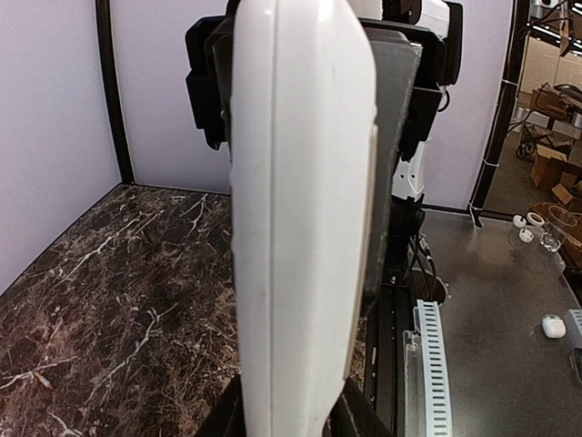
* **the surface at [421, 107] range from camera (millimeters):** 117
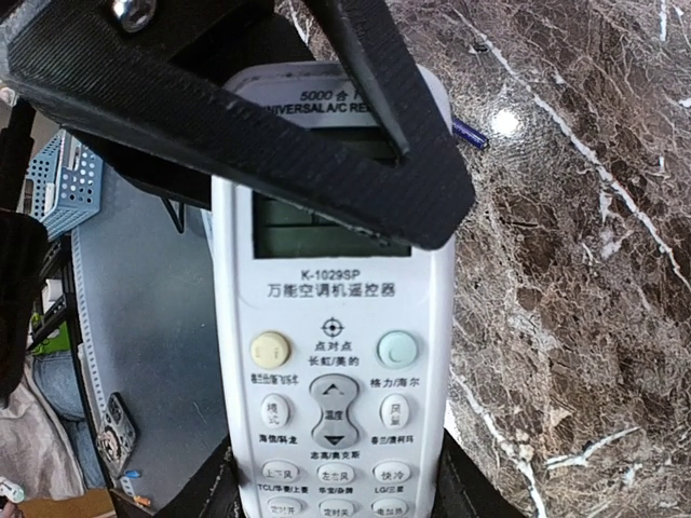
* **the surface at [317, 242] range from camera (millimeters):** 68
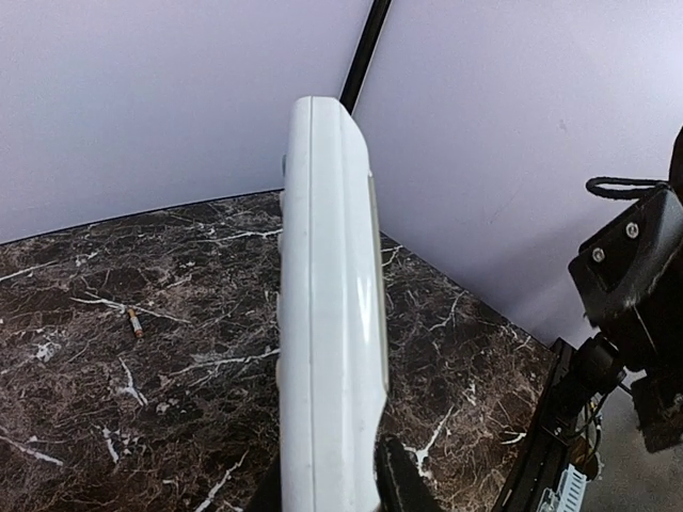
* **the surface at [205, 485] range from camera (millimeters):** 277
